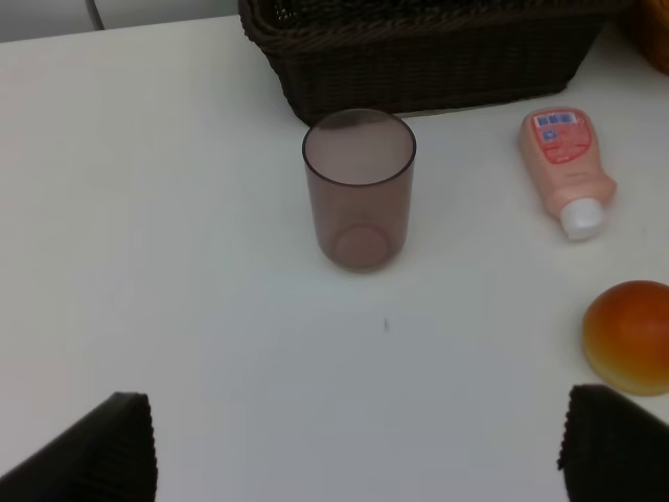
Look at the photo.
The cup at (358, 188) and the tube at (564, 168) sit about 17.1 cm from each other.
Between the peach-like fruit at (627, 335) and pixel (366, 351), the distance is 15.0 cm.
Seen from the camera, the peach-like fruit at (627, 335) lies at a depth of 35.0 cm.
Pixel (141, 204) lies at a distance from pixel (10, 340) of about 13.1 cm.
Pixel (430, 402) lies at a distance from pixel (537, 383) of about 6.6 cm.
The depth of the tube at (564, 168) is 44.3 cm.
